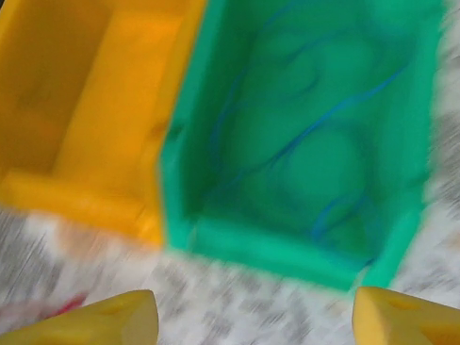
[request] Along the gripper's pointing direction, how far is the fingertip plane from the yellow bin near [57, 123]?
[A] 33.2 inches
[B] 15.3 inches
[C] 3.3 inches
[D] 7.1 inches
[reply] D
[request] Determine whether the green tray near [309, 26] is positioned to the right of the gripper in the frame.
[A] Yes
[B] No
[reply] A
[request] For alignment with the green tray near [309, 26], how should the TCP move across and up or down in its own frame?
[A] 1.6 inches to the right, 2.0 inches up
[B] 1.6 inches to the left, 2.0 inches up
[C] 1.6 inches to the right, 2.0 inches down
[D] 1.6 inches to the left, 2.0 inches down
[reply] A
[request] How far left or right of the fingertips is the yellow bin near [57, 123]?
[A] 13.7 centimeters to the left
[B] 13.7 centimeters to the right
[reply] A
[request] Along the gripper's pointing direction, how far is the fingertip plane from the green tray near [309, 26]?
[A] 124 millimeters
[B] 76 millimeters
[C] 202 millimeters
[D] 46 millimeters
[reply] C
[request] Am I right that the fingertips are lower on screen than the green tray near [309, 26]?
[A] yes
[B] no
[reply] A
